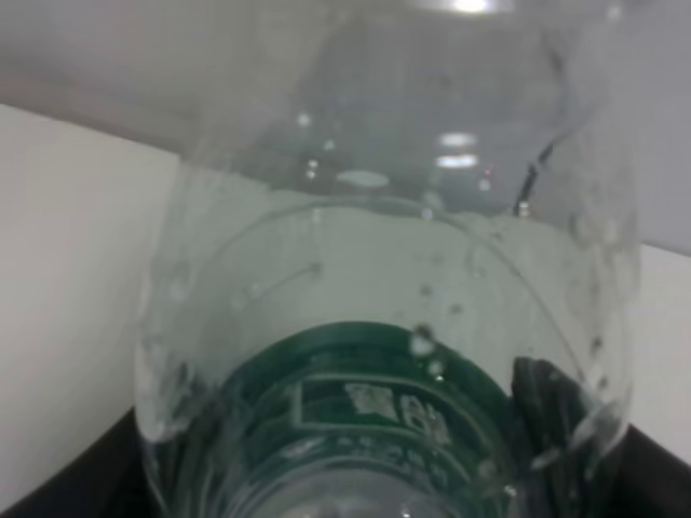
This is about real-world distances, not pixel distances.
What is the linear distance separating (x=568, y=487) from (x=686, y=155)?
20.3 cm

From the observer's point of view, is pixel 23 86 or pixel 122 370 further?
pixel 23 86

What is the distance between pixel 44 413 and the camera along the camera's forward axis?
20.7 centimetres

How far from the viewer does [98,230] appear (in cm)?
26.6

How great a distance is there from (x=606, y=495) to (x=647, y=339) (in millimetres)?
186

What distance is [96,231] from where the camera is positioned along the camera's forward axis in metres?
0.265

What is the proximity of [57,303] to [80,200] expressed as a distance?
58mm

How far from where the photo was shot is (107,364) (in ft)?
0.728

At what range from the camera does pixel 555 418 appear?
0.098 metres

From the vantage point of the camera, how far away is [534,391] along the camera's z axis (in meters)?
0.105

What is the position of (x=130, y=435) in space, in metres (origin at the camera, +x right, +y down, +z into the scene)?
(-0.030, 0.024, 0.093)

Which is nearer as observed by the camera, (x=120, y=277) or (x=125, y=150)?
(x=120, y=277)

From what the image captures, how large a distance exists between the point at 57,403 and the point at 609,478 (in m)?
0.180

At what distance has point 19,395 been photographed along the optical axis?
21.1 cm

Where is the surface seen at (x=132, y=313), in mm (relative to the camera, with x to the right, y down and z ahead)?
(-77, 18, 238)

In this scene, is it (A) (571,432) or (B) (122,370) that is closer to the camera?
(A) (571,432)

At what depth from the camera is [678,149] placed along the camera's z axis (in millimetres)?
254
